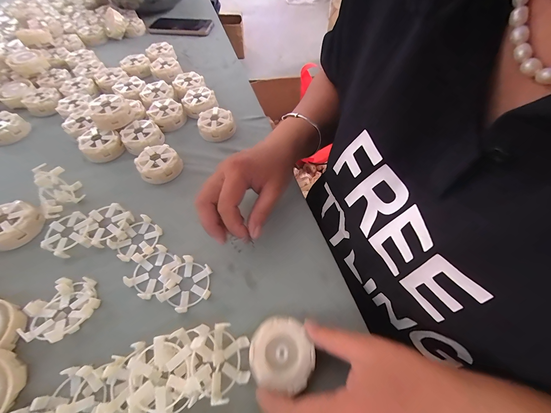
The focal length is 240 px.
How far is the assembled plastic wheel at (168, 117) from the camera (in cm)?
43.8
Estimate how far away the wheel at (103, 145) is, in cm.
39.3
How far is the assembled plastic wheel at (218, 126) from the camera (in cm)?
41.8
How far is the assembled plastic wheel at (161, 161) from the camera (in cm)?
37.1
